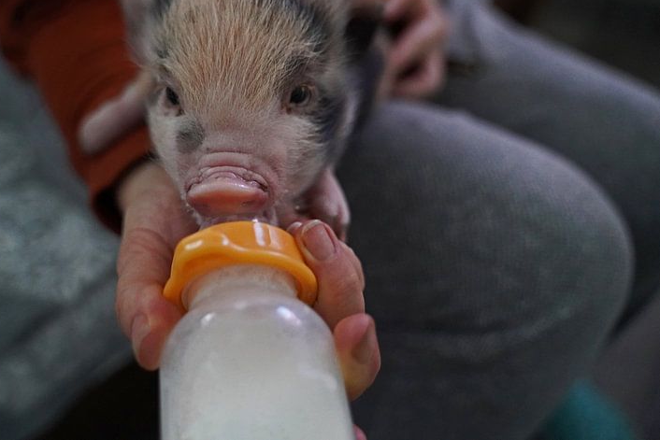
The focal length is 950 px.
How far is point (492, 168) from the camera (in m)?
0.508
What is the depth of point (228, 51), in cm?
36.2
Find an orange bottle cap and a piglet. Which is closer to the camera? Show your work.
Orange bottle cap: pixel (238, 252), depth ≈ 30.7 cm
Piglet: pixel (250, 82), depth ≈ 36.0 cm
Comparison: 30.7 < 36.0
Closer to the camera: orange bottle cap
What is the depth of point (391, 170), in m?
0.505
